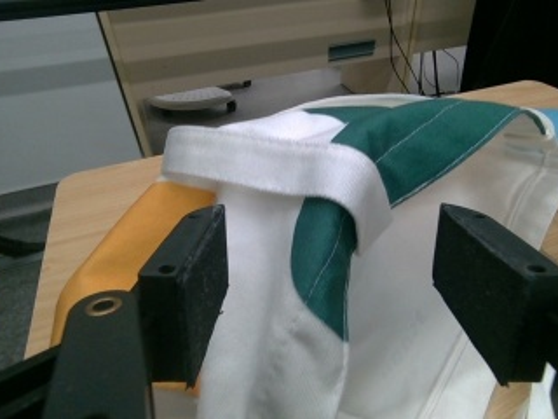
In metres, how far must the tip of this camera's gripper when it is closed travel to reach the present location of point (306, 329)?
0.034

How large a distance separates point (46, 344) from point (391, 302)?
26.8cm

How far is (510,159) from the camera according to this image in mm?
295

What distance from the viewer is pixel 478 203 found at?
0.968ft

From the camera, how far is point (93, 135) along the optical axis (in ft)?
4.546

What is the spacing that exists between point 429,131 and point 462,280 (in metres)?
0.099

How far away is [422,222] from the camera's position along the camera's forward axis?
0.962ft

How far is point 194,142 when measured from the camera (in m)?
0.178

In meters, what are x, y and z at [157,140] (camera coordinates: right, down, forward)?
(-0.565, -0.322, 1.786)

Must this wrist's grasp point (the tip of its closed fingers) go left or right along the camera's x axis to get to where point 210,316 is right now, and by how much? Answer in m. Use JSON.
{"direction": "left", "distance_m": 0.029}

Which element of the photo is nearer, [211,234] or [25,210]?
[211,234]

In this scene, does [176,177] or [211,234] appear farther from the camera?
[176,177]

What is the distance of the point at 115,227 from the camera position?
0.634ft

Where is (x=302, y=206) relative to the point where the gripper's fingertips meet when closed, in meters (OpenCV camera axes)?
(-0.004, -0.009, 0.035)

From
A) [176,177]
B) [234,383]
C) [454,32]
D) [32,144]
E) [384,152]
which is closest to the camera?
[234,383]

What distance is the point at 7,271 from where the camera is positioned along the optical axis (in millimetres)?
1203

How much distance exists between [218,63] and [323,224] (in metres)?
1.426

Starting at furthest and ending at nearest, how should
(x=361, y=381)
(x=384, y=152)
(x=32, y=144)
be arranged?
(x=32, y=144)
(x=361, y=381)
(x=384, y=152)

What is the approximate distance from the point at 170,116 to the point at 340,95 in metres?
0.937

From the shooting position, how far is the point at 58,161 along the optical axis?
140.0 cm

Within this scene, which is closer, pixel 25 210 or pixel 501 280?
pixel 501 280

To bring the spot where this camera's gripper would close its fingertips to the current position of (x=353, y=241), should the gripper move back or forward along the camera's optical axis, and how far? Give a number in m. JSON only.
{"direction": "forward", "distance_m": 0.033}

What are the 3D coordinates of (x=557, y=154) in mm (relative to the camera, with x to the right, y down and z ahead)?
(213, -42, 281)

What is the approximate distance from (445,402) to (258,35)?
1416 mm

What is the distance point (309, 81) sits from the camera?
2.290 metres

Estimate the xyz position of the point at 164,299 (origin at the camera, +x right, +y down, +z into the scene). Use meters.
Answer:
(-0.021, 0.016, 0.070)

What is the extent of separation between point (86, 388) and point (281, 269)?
95 mm
